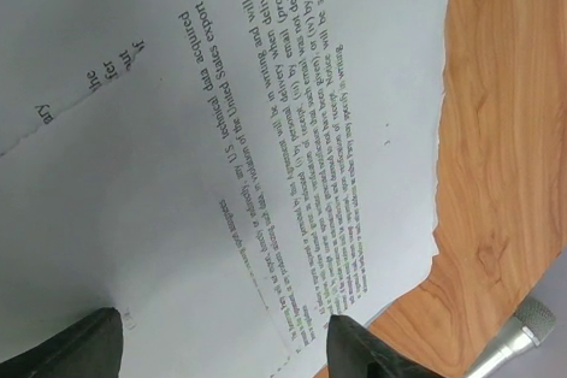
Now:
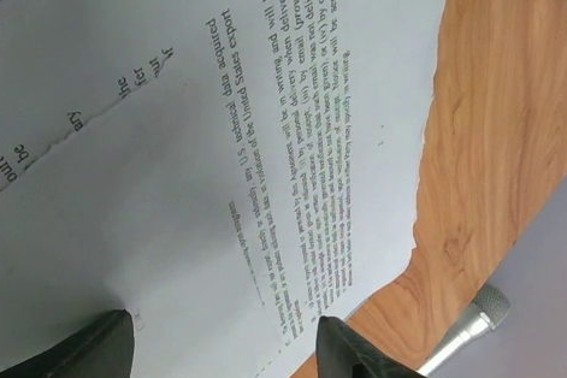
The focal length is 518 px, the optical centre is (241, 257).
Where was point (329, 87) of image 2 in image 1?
[322, 82]
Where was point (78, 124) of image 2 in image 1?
[48, 117]
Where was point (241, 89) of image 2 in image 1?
[223, 84]
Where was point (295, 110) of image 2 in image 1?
[286, 106]
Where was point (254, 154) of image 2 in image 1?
[244, 151]
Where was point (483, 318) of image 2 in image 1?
[526, 333]
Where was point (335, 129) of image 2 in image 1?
[333, 126]
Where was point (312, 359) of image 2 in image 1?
[326, 363]
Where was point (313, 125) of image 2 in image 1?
[308, 122]
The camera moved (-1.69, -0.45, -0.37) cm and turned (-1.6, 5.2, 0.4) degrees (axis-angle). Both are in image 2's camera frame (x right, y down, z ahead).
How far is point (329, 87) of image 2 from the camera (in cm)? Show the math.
Same point in image 1: (322, 82)
Lens distortion: small
Corrected for the turn = (322, 82) rotated by (1.6, -5.2, -0.4) degrees = (274, 67)
Disparity in x = 274 − 329 = -55 px
Pixels from centre = 274 − 241 = 33 px
Depth = (focal length × move right − pixels from centre × move ahead) / disparity = (518 × (-1.69) − 33 × (-0.37)) / (-55) = (-875.42 − (-12.21)) / (-55) = -863.21 / (-55) = 15.7 cm
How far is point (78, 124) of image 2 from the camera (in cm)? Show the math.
Same point in image 1: (48, 117)
Lens distortion: small
Corrected for the turn = (48, 117) rotated by (1.6, -5.2, -0.4) degrees = (-11, 97)
Disparity in x = -11 − 78 = -89 px
Pixels from centre = -11 − 241 = -252 px
Depth = (focal length × move right − pixels from centre × move ahead) / disparity = (518 × (-1.69) − (-252) × (-0.37)) / (-89) = (-875.42 − 93.24) / (-89) = -968.66 / (-89) = 10.9 cm
